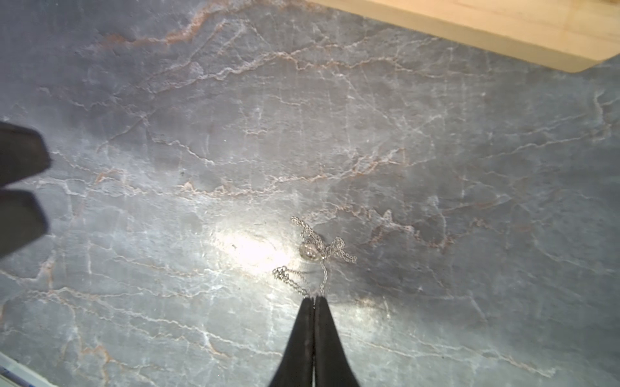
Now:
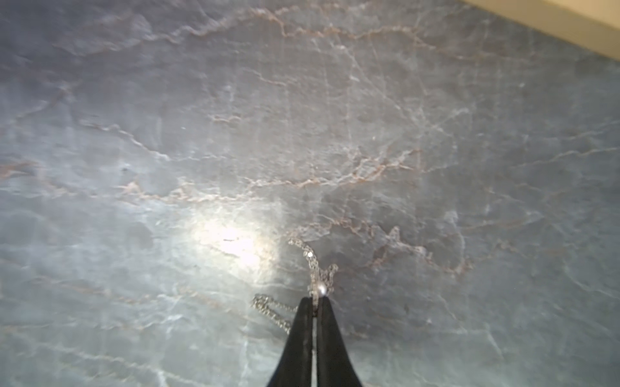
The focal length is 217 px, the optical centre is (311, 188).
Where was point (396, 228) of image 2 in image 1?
[389, 211]
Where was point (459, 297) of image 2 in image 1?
[444, 267]
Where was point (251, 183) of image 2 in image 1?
[274, 179]
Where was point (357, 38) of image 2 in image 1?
[351, 67]
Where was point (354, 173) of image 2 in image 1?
[353, 169]
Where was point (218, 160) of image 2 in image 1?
[250, 163]
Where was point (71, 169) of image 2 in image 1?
[145, 174]
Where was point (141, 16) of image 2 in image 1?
[196, 63]
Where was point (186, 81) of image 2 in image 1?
[227, 106]
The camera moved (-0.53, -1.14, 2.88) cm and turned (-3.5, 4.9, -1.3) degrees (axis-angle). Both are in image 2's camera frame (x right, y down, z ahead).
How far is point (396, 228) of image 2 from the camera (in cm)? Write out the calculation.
In image 1: (389, 211)
Lens distortion: small
With the camera's turn undone = (389, 211) rotated by (3.5, -4.9, 1.3) degrees = (368, 199)
Shift in y = 199 - 228 = -29 px
Pixels from centre = 199 - 188 = 11 px
Depth = (focal length * move down - pixels from centre * move ahead) / shift = (217 * (-1.14) - 11 * 2.88) / (-29) = (-247.38 - 31.68) / (-29) = -279.06 / (-29) = 9.6 cm
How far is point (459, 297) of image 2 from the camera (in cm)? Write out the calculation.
In image 1: (444, 267)
Lens distortion: small, but non-square pixels can throw off triangulation
Depth by eye ~ 9.9 cm
